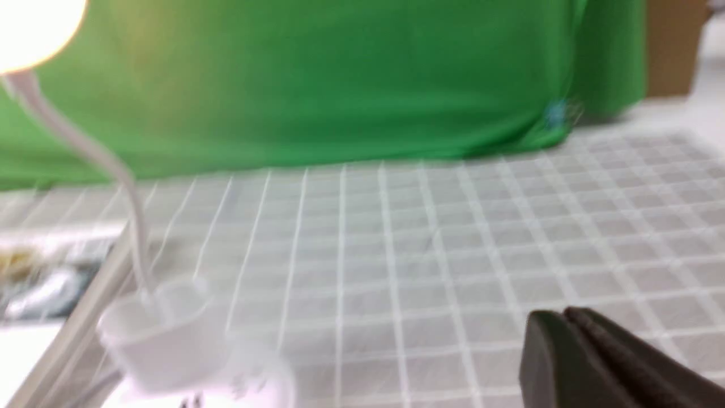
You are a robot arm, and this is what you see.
What is the depth value of pixel column 577, row 290? -> 43.4 cm
Can you tell how far pixel column 175, row 385 is from the camera? -> 34.8 cm
Pixel column 241, row 309 is it farther from camera than the lit lamp at column 37, row 30? Return a boolean. -> True
distance from camera to pixel column 400, row 220? -> 54.6 cm
From this vantage point, how far off is pixel column 204, row 185? -> 65.6 cm
What is the distance between the camera and pixel column 92, row 346? -> 42.8 cm
Please report the distance between the lens and pixel column 377, row 142. -> 66.1 cm
So how far is the lit lamp at column 37, row 30 from pixel column 175, row 385? -> 23.8 cm
